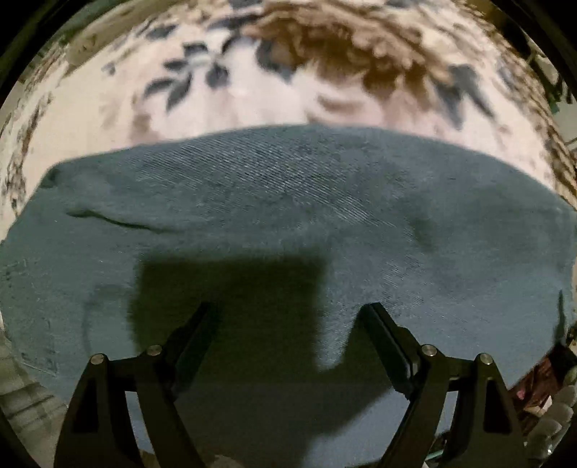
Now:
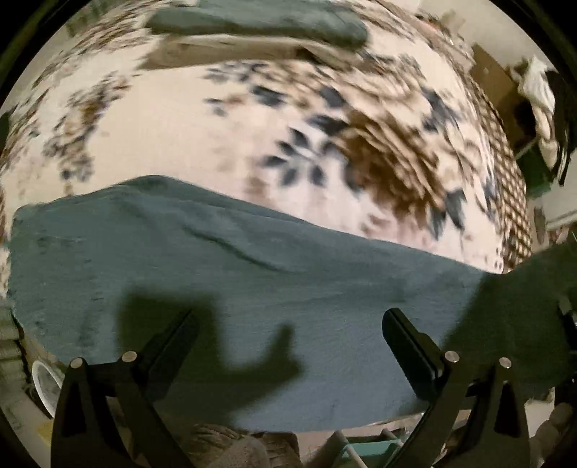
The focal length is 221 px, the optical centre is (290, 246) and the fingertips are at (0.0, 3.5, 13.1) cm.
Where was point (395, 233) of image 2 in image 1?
[379, 118]
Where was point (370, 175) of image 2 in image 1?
[305, 48]
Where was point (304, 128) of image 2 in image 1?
[202, 37]
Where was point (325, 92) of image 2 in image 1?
[232, 1]
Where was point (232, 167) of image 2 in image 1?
[115, 118]
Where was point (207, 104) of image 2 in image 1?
[104, 71]
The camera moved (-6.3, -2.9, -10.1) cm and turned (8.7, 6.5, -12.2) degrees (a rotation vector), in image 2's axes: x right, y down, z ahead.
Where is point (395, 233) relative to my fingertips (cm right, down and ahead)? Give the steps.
Match in image 1: (379, 118)
Lens distortion: too large to triangulate
Depth ≈ 21.2 cm
Right of the camera ≈ 11.0 cm
Down from the camera ≈ -1.4 cm
Offset = (right, down, depth) - fingertips = (11.0, -1.4, 21.2) - (0.0, 3.5, 13.1) = (11.0, -4.9, 8.1) cm
If I closed now, would that point be between the fingertips? no
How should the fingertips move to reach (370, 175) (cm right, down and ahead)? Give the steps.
Match in image 1: (305, 48)
Lens distortion: too large to triangulate
Depth ≈ 21.9 cm
Right of the camera ≈ 8.6 cm
Down from the camera ≈ -7.8 cm
Offset = (right, down, depth) - fingertips = (8.6, -7.8, 21.9) - (0.0, 3.5, 13.1) = (8.6, -11.3, 8.8) cm
If I closed now, would that point be between the fingertips? no
